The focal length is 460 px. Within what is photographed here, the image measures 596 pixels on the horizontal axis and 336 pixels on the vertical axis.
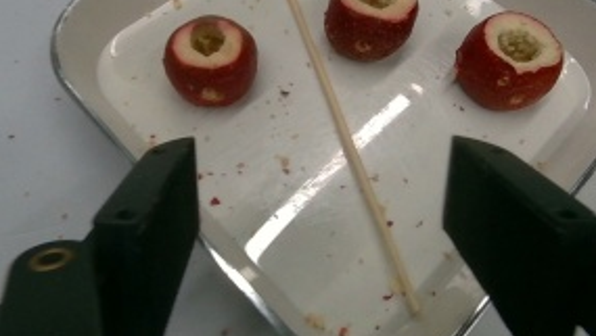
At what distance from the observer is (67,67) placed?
5.29 inches

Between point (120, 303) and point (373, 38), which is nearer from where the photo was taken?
point (120, 303)

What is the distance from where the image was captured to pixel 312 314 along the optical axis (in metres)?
0.123

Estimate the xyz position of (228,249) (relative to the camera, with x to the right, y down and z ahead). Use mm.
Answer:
(-19, 22, 126)

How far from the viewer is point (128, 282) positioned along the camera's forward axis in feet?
0.210

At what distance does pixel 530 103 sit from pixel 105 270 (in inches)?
5.40

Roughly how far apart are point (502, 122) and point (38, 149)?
5.94 inches

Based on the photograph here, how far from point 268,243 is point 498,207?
2.71 inches

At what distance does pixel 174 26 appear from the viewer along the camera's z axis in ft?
0.524

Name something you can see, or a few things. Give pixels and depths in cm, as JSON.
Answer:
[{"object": "thin wooden skewer", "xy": [333, 103], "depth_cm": 14.9}, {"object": "white square tray", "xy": [82, 9], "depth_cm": 14.2}]

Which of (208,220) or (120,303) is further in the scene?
(208,220)

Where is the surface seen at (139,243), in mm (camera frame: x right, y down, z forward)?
(-22, 10, 63)

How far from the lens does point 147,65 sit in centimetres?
15.2

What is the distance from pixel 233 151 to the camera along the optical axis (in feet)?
0.462

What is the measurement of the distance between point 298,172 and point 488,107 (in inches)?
2.63

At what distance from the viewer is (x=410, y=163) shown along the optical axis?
14.4cm

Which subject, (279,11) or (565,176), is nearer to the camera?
(565,176)

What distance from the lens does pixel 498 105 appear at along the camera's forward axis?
0.148 m
